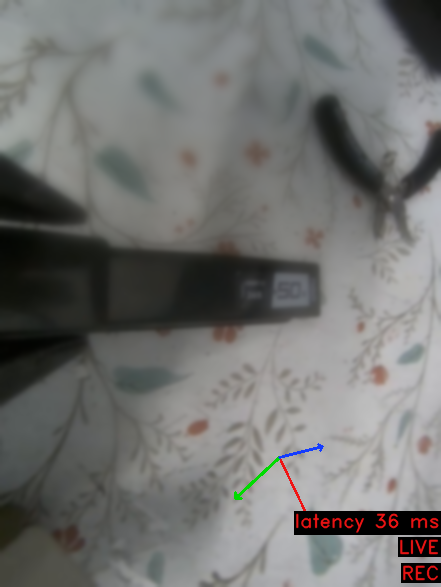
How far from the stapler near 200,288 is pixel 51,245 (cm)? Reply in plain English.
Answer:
My estimate is 4.1 centimetres.
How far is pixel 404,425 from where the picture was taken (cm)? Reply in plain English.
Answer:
Around 17.2 centimetres.
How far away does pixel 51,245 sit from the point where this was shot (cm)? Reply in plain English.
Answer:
I'd estimate 7.3 centimetres.
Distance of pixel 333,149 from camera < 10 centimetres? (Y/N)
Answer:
N
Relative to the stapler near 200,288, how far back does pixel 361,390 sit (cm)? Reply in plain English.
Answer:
Roughly 6.9 centimetres.
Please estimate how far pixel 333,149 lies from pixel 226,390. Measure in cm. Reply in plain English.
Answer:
About 14.4 centimetres, straight-line.
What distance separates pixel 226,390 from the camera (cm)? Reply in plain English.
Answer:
Maybe 14.3 centimetres.
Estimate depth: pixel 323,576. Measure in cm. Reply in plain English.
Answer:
Approximately 15.2 centimetres.
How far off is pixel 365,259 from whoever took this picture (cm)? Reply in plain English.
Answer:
The camera is 17.0 centimetres from pixel 365,259.
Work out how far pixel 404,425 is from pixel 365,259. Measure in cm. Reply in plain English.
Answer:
roughly 10.2 centimetres
